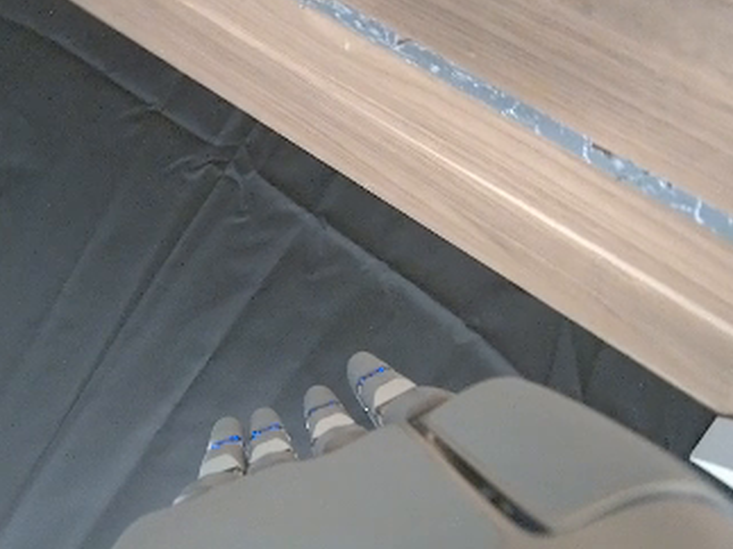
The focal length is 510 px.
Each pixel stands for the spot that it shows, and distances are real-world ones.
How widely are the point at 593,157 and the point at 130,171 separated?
1.579 ft

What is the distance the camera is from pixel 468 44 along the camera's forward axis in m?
0.27

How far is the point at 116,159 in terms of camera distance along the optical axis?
1.883 feet

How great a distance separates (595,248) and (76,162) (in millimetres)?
544

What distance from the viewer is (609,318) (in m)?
0.49

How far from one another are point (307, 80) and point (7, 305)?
17.41 inches

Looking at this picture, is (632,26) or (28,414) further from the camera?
(28,414)

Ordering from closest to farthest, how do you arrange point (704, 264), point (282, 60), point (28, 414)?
point (704, 264) → point (282, 60) → point (28, 414)

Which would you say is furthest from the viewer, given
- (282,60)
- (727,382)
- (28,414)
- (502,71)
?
(28,414)

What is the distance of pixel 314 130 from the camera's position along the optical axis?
50.0 centimetres

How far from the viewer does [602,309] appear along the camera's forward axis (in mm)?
475

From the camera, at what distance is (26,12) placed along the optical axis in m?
0.60

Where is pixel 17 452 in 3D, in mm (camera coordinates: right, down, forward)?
(-416, 193, 517)

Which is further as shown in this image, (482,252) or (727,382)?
(482,252)

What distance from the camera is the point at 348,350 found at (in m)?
0.55

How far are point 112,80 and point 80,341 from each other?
0.957ft

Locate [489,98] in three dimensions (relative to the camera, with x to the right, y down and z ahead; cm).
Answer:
(5.9, -8.2, 29.8)

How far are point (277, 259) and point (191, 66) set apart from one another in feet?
0.69

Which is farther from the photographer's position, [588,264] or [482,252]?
[482,252]

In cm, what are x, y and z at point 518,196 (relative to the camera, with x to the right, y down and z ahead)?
(9.5, -4.6, 38.0)

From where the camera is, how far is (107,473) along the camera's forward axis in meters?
0.52

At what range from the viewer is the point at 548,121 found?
288 mm

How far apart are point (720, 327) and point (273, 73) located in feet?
1.17
